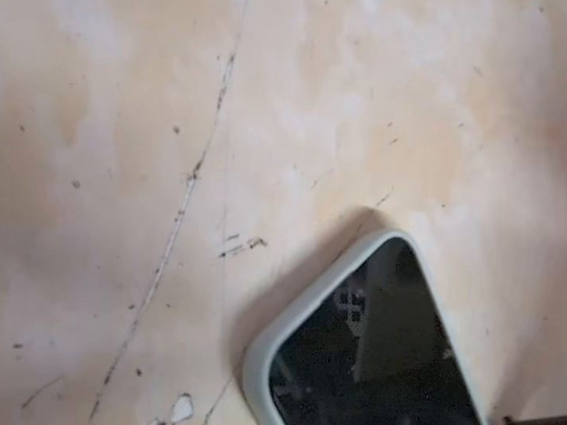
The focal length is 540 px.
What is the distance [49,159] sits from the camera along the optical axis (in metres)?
0.121

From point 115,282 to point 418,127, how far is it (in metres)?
0.122

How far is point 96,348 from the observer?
121 mm

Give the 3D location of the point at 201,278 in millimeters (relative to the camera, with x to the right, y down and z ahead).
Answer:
(-22, 17, 141)

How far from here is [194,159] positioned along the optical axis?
0.144 m

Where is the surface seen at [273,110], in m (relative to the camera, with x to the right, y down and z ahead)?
(-0.003, -0.026, 0.162)

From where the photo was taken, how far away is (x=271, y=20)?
0.165 meters

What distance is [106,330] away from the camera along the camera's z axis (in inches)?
4.85

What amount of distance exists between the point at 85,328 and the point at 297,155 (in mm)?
78

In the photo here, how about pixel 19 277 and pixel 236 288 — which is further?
pixel 236 288

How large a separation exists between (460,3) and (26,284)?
18.4 cm

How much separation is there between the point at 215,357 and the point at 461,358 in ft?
0.355

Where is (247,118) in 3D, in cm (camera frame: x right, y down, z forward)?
(-1.0, -2.3, 15.6)

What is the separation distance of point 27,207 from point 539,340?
0.707 ft

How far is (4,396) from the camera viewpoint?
0.107 metres

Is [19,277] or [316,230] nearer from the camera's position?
[19,277]

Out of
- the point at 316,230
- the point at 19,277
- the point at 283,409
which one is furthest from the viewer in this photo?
the point at 316,230

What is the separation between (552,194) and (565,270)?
0.033m

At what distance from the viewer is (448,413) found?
18.2 centimetres

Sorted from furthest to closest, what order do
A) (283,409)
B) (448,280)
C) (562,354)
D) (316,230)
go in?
(562,354) > (448,280) > (316,230) > (283,409)

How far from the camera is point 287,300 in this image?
0.157 metres

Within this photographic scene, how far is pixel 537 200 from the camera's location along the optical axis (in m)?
0.247

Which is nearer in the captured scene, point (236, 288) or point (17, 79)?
point (17, 79)
